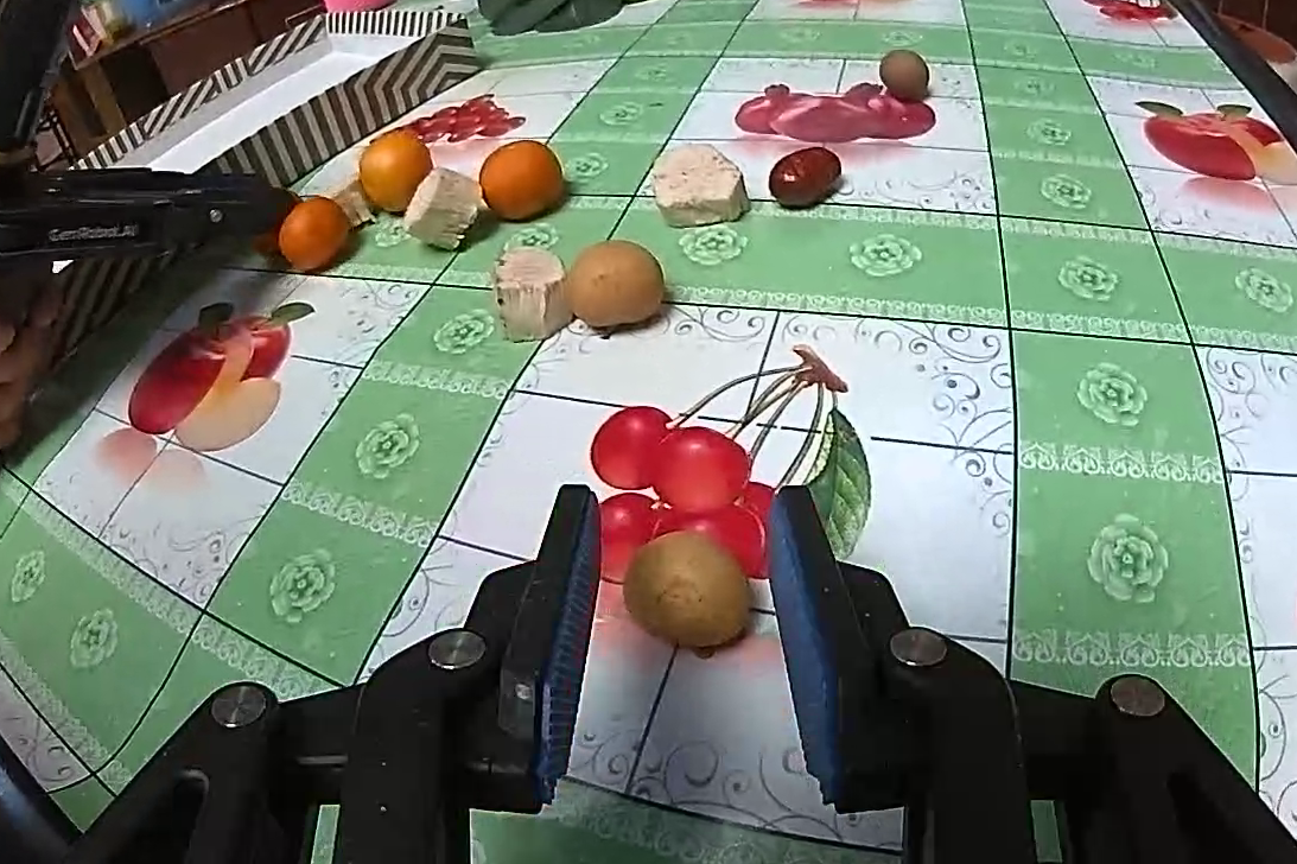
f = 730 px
Operator: A person stands in front of the camera, facing it. Which of their hands, left or right, is nearer to the round brown ball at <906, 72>?
Robot: Left.
Operator: Viewing this photo on a small screen that starts at the top and scrolls down, which of the round brown ball or the small round tan fruit at <688, 592> comes into view last?
Robot: The small round tan fruit.
Operator: With sorted(objs, key=lambda o: o.x), would the round brown ball appear before or after a detection at the image's centre column?
Robot: After.
Operator: Which side of the photo, bottom or top, should a crop start from so that the small round tan fruit at <688, 592> disappears before the round brown ball?
Robot: Bottom.
